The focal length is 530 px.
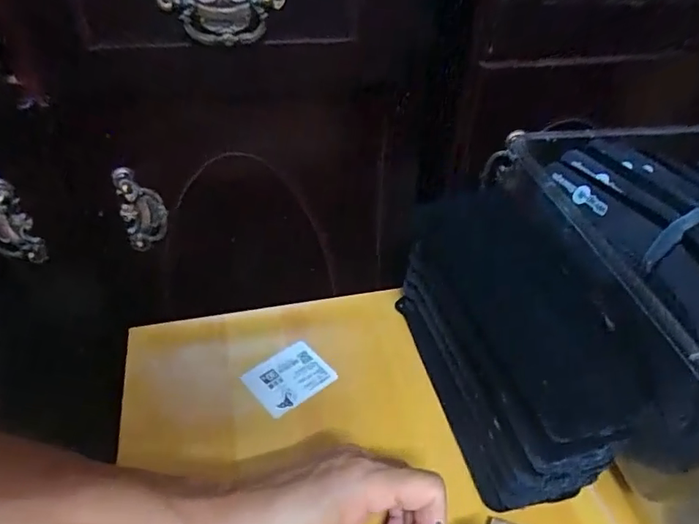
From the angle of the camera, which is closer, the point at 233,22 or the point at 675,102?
the point at 233,22

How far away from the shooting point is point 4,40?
412mm

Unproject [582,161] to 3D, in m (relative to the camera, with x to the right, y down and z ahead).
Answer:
(0.171, -0.074, 0.383)

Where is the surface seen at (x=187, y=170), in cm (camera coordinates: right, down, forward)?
(-14.8, -8.3, 49.9)

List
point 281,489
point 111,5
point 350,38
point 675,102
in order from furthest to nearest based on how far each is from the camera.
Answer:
point 675,102
point 350,38
point 111,5
point 281,489

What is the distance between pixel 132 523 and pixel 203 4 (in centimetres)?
34.9

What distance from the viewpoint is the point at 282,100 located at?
48.9 centimetres

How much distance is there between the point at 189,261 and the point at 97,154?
0.433 feet

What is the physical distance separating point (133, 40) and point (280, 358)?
26.7 cm

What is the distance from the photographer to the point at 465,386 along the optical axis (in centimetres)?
35.5

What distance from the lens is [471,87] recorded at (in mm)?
504

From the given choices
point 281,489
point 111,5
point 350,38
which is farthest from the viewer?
point 350,38

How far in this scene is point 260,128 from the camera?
49.2cm

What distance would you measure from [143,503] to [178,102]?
0.320 metres

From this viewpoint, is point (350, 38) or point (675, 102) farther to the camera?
point (675, 102)

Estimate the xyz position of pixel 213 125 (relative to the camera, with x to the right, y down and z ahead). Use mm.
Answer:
(-118, -119, 475)

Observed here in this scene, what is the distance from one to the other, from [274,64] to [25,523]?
36.7 centimetres

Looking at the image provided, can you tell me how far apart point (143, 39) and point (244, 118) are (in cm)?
9.8

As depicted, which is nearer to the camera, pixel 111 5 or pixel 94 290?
pixel 111 5

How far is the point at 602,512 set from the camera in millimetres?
317

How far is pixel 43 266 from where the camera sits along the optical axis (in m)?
0.535

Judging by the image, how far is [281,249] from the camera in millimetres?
553

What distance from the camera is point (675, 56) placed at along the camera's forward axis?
0.489 meters
